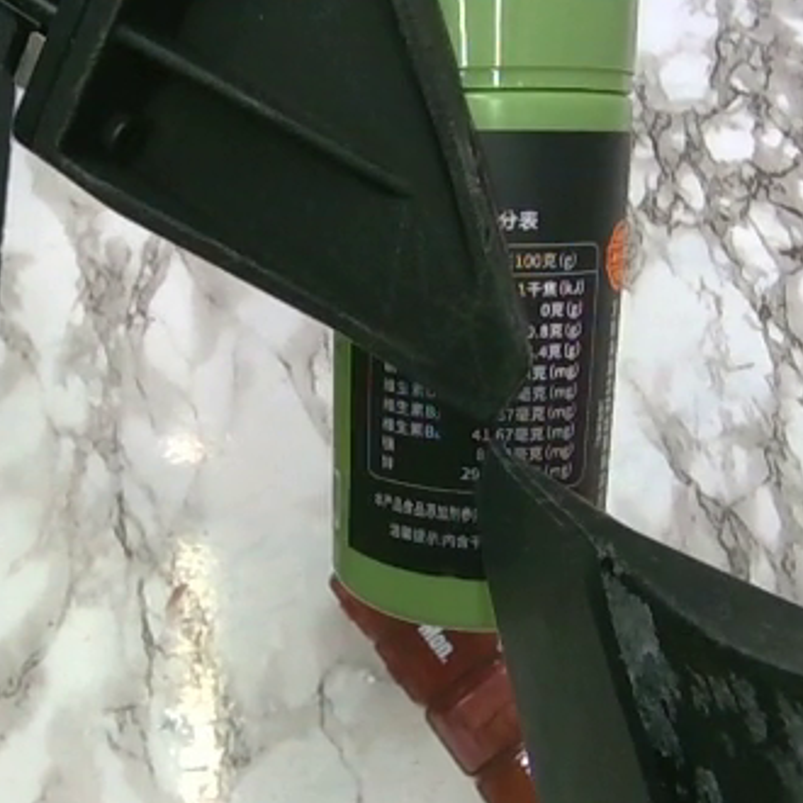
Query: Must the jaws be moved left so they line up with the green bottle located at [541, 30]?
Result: no
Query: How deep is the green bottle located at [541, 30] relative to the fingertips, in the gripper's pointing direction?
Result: 5 centimeters
